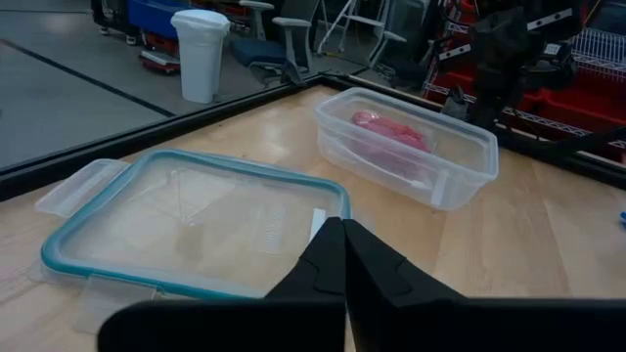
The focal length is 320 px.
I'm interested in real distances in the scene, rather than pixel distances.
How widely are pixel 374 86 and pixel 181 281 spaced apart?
0.667 meters

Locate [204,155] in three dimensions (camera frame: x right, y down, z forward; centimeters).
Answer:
(-12.9, -2.7, 37.1)

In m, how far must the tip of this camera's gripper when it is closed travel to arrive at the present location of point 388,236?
0.229

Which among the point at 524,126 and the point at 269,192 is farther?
the point at 524,126

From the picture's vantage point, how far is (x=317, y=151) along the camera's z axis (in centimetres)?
45.6

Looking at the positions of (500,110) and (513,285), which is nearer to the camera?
(513,285)

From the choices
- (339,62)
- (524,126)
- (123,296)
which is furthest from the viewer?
(339,62)

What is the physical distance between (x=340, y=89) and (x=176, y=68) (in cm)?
256.8

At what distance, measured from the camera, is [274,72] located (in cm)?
210.2

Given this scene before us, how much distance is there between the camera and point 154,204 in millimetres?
293

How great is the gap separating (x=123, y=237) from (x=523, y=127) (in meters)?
0.765

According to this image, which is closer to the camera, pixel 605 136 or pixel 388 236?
pixel 388 236

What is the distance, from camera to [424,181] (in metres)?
0.377

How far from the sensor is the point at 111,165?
31.6 cm

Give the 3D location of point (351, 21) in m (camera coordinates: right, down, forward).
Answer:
(0.534, -2.314, 4.617)

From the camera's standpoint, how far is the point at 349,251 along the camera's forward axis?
82 millimetres

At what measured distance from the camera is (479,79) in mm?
610

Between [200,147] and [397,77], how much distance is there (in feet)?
9.450

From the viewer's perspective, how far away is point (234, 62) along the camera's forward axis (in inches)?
126.25

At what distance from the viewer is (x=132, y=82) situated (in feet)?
8.295

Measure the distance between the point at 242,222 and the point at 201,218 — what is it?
0.036 metres

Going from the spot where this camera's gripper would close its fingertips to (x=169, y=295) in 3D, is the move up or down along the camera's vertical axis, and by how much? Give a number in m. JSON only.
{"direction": "down", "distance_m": 0.062}

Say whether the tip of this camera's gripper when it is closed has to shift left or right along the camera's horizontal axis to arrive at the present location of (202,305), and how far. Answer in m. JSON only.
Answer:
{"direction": "left", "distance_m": 0.023}

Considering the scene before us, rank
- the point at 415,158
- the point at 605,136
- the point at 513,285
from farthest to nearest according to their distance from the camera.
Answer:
the point at 605,136 > the point at 415,158 > the point at 513,285

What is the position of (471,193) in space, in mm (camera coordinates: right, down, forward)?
(177, 16, 356)

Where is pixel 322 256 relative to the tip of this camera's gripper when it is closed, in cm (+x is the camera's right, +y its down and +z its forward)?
(-0.8, 0.0, -3.3)

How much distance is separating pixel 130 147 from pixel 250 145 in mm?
144
